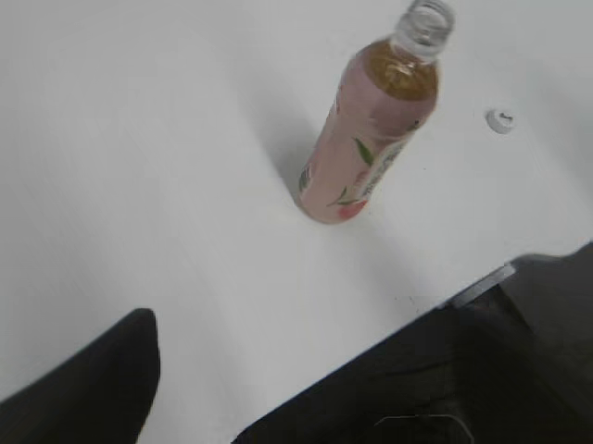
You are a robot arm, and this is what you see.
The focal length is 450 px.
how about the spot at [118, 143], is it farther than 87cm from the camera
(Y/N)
N

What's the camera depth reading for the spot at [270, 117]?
44.6cm

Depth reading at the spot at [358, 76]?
27.1cm

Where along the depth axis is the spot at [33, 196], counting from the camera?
36.9cm

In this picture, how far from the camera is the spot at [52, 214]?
36.6cm

